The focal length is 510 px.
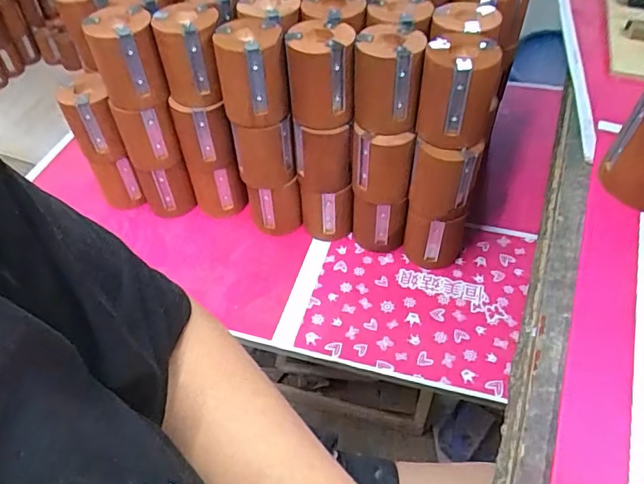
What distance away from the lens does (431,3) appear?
2.167 feet

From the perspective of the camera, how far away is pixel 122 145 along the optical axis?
2.399 ft

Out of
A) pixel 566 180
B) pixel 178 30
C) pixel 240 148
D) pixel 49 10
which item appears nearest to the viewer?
pixel 566 180

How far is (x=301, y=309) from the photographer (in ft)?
2.279

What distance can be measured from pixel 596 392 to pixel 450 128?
1.098ft

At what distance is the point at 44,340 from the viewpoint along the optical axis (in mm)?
159

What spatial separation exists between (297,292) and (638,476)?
464 mm

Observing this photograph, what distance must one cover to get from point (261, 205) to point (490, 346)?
1.202ft

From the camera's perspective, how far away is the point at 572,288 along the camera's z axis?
0.427m

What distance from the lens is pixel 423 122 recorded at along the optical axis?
0.605m

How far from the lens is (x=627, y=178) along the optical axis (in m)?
0.481

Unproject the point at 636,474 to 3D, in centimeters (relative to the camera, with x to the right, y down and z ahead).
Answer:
(20.1, 14.8, 32.7)

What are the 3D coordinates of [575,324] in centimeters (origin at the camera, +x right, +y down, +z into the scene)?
(19.9, 6.4, 40.2)

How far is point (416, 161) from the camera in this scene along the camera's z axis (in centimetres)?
63.7

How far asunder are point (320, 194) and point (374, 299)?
0.163 meters

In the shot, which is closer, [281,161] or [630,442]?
[630,442]

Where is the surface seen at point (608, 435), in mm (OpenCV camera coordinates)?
(192, 130, 343)

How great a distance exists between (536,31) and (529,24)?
0.048 m

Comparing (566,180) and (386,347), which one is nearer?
(566,180)

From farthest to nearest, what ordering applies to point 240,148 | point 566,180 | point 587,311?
point 240,148, point 566,180, point 587,311

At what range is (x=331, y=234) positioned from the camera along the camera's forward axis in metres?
0.769

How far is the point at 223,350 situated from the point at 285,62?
395 mm

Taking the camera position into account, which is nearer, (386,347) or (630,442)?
(630,442)
